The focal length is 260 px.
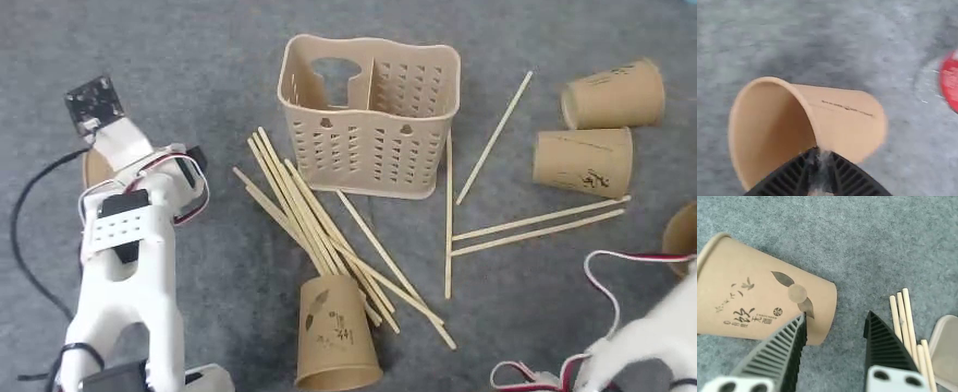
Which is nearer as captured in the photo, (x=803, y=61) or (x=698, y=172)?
(x=698, y=172)

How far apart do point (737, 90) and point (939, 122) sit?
0.208 metres

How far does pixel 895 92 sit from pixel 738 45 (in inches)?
5.70

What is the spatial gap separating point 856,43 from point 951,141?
0.150m

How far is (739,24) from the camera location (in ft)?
0.728

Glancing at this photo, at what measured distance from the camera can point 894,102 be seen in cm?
26.8

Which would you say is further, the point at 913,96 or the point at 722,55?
the point at 913,96

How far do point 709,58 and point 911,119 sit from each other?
7.65 inches

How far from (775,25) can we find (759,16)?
0.015 meters

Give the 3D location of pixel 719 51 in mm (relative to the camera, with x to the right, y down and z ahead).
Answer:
(-83, -36, 213)

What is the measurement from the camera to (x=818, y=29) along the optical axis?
0.242 meters

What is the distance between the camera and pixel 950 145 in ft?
0.916

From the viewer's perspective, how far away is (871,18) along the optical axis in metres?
0.263

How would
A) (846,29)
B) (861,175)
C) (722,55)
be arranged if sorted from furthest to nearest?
1. (846,29)
2. (722,55)
3. (861,175)

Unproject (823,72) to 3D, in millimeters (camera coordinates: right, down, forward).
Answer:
(-4, -22, 234)

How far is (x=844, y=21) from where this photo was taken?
0.252 metres

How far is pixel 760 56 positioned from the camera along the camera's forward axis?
22.1 cm

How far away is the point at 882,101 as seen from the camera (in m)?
0.264

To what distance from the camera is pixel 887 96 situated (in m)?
0.255

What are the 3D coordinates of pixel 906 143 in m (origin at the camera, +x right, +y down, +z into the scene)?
(0.080, 0.046, 0.262)

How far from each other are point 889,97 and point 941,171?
98 millimetres

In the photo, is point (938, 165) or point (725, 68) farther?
point (938, 165)

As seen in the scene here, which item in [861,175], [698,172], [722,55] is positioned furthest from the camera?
[722,55]
